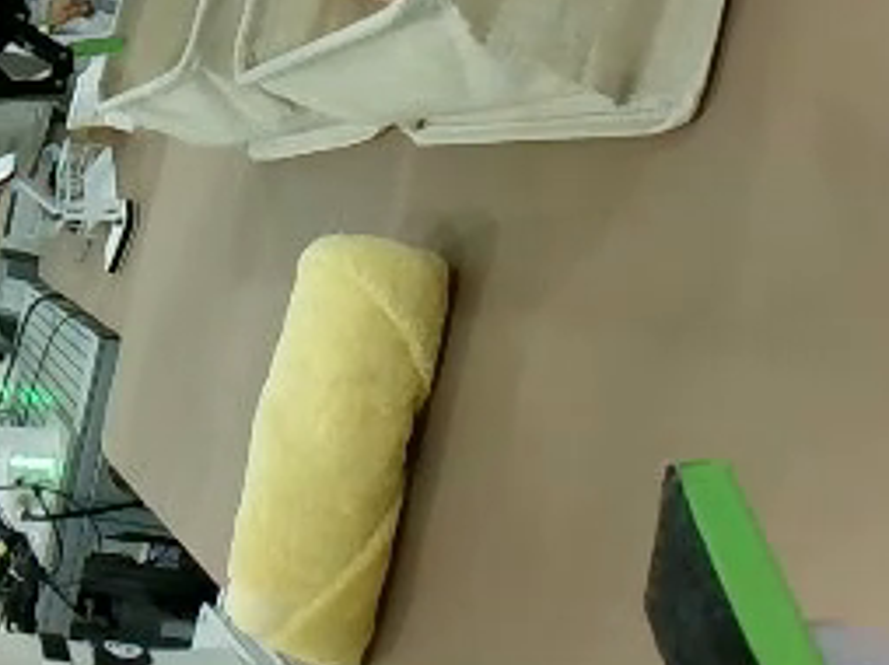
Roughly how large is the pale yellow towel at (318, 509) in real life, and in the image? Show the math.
Real span ≈ 21.5 cm
Endpoints: (283, 657), (384, 238)
Span in the image = √((384 − 283)² + (657 − 238)²) = 431 px
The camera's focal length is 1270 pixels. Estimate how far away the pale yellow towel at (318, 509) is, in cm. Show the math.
Distance = focal length × real span ÷ span in the image = 1270 × 21.5 ÷ 431 = 63.4 cm
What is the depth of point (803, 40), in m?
0.44
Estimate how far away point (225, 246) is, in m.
1.03
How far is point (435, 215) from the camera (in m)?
0.69
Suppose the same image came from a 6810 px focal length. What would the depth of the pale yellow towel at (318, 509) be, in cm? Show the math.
Distance = focal length × real span ÷ span in the image = 6810 × 21.5 ÷ 431 = 339.7 cm
